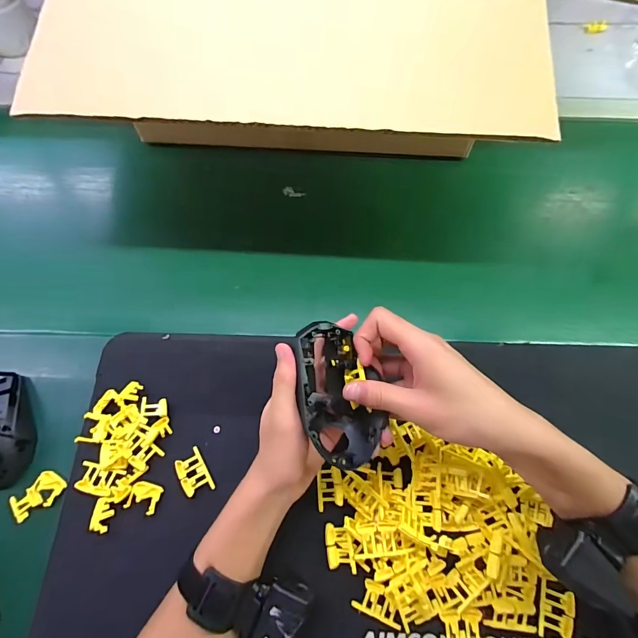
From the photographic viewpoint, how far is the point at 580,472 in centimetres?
26.6

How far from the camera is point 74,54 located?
36.8 cm

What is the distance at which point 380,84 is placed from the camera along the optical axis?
0.400 m

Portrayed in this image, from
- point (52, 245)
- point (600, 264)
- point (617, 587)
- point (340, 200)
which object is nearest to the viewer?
point (617, 587)

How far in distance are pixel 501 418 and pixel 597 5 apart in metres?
0.900

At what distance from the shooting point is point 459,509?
0.344 meters

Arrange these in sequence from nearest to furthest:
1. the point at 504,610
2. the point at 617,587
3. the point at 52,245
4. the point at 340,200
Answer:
the point at 617,587 → the point at 504,610 → the point at 340,200 → the point at 52,245

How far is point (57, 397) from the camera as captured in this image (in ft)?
1.345

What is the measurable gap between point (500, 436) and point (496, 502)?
11.6 centimetres

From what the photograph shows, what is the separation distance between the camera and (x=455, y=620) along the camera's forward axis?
1.053 ft

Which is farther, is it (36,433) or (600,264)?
(600,264)

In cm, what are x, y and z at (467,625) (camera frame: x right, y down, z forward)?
(12.7, 26.3, 31.9)

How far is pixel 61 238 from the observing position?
1.086 metres

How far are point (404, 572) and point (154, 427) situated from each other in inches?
10.75

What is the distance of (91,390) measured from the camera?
411mm

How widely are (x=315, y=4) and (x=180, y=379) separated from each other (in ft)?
1.365

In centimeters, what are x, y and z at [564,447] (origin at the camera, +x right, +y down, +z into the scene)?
(17.8, 9.3, 27.0)

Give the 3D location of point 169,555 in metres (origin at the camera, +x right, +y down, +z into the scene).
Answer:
(-0.137, 0.217, 0.342)

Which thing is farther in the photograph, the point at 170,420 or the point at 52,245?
the point at 52,245

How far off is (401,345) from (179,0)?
407 millimetres

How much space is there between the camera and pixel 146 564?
13.35 inches

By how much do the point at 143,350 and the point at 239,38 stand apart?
0.350 meters

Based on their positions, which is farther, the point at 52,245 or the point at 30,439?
the point at 52,245
